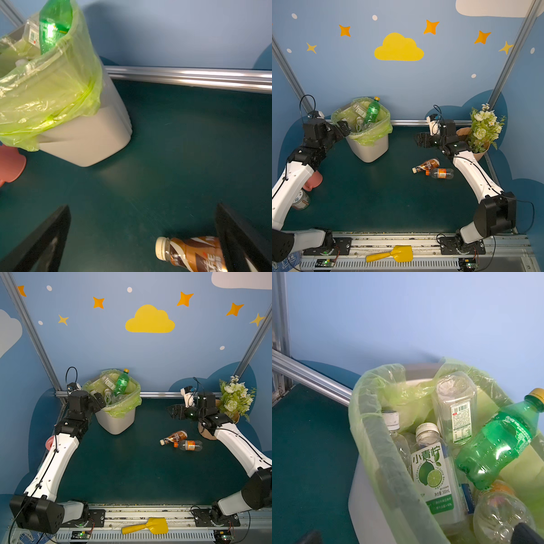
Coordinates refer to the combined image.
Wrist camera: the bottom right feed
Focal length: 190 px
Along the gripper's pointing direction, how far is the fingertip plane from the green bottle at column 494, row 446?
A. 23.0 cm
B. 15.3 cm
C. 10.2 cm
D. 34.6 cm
B.

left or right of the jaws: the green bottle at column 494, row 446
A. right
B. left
A.

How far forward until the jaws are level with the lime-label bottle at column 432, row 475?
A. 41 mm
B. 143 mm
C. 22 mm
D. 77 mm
B.

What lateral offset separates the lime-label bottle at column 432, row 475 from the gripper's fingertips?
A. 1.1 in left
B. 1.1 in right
B.

